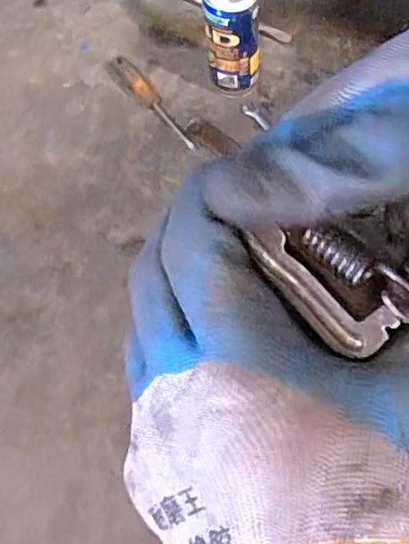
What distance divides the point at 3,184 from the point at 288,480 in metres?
0.630

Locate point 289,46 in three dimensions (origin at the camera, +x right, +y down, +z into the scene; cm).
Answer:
(11.9, -31.8, 78.8)

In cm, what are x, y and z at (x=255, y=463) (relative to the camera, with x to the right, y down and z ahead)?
(1.6, 5.2, 18.1)

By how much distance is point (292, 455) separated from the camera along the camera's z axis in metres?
0.178

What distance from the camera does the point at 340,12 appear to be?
83.5cm

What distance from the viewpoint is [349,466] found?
17.6 cm

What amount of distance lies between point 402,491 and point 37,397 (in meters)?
0.509

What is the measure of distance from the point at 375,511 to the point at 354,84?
0.128m

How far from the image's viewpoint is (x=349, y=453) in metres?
0.177

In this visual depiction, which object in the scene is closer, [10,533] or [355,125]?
[355,125]

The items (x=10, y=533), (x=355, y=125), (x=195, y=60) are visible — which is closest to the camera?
(x=355, y=125)

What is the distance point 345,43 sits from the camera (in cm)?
81.5

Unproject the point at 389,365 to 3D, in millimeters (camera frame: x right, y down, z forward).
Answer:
(59, 29, 191)

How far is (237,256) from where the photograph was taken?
7.50 inches

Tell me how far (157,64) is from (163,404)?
665 mm

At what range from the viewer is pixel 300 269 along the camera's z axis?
200 millimetres

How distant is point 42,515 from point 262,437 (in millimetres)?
472

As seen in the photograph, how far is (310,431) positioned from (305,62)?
27.71 inches

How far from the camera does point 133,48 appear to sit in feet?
2.620

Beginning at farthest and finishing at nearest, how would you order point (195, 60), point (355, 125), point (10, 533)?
point (195, 60) → point (10, 533) → point (355, 125)

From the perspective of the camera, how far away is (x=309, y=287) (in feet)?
0.655

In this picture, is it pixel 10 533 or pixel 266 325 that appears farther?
pixel 10 533

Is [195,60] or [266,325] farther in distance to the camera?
[195,60]
